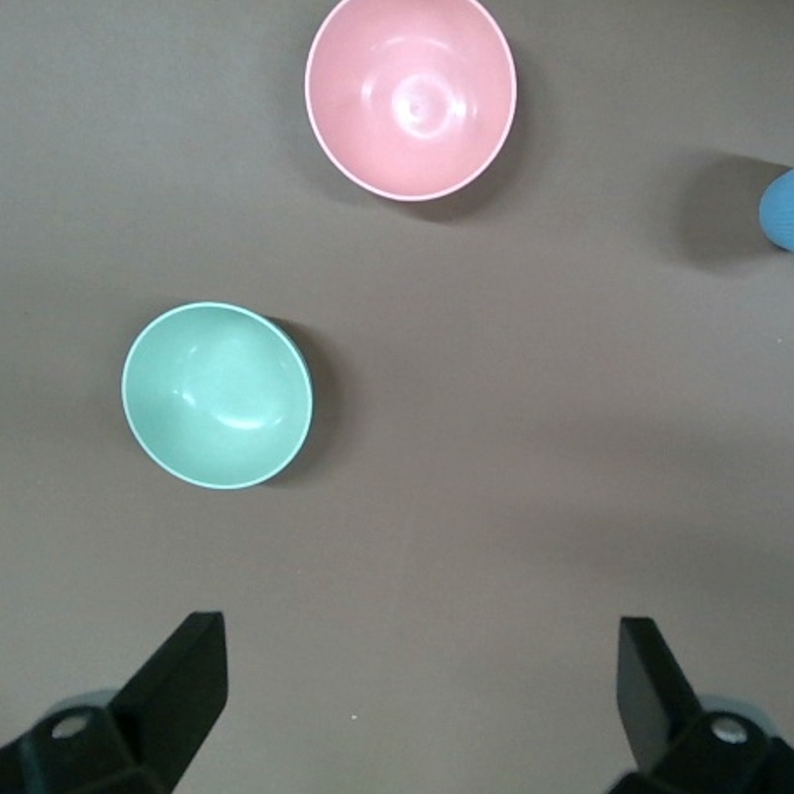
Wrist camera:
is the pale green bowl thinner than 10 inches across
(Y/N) Y.
